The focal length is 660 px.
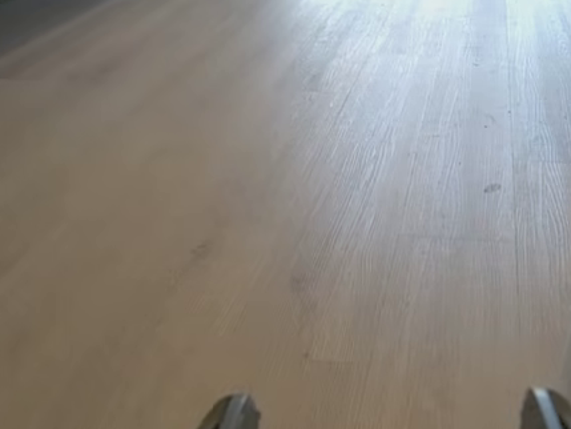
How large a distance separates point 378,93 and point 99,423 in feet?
3.21

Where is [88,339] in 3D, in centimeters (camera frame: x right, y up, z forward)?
(-23.7, -15.3, 82.8)

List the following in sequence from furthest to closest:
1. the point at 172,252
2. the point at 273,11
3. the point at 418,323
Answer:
the point at 273,11 → the point at 172,252 → the point at 418,323

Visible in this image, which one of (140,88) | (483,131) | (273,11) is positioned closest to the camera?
(483,131)

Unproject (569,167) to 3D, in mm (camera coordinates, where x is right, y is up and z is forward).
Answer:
(496, 86, 1118)

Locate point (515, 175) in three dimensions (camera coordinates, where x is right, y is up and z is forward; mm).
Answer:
(395, 69, 1107)

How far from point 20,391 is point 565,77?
127.8 centimetres

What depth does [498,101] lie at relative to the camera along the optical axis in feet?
4.52

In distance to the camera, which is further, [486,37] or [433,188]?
[486,37]

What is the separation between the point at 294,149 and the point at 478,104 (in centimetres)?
41.8

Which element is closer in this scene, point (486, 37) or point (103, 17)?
point (486, 37)

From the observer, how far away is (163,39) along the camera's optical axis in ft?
6.21

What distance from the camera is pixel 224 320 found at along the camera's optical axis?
0.83 meters

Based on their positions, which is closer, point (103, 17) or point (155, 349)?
point (155, 349)

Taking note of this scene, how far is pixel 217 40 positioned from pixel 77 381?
125.9 cm

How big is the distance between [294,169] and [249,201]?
0.13 m

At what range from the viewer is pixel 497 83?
1.47 m

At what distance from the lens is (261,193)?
3.642 feet

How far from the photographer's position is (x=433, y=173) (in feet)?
3.70

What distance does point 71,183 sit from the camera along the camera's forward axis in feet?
3.91

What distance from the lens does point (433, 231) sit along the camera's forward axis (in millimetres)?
976

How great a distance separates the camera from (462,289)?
84.9cm

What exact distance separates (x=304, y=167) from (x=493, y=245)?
1.275 feet
